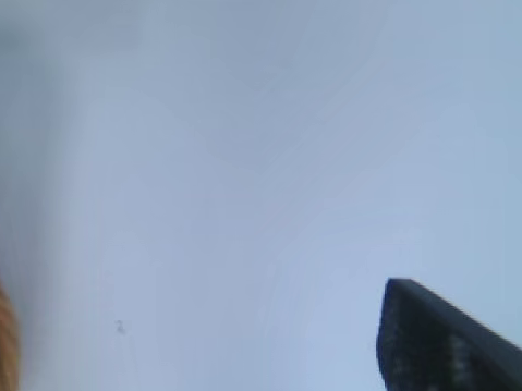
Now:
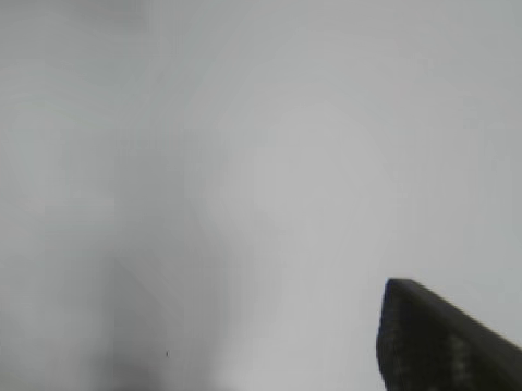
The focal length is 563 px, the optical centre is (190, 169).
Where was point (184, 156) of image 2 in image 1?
out of view
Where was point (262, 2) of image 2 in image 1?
out of view
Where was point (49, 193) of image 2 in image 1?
out of view
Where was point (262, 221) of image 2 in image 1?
out of view
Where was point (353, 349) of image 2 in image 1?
out of view
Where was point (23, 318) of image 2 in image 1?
out of view
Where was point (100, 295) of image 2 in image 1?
out of view
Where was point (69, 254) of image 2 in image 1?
out of view
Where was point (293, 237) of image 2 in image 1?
out of view
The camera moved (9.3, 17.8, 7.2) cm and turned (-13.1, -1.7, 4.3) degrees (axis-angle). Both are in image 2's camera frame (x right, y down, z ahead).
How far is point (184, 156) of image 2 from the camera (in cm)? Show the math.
Match in image 1: out of view, so can't triangulate
Depth ~ 28.9 cm
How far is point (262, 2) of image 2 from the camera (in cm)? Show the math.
Match in image 1: out of view, so can't triangulate
Depth ~ 26.8 cm
